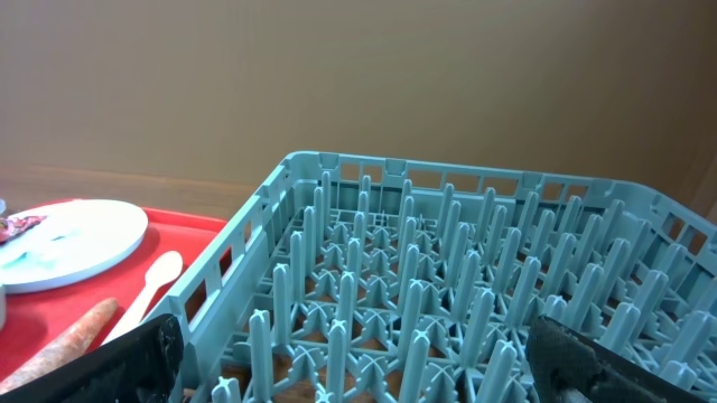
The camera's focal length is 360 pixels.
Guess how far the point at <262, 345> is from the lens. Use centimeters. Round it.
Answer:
24
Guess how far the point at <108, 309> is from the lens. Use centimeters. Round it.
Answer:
33
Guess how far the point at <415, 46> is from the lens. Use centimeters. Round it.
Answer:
53
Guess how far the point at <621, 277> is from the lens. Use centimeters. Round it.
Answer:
42
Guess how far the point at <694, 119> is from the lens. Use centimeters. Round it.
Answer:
54
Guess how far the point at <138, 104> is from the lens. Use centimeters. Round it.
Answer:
61
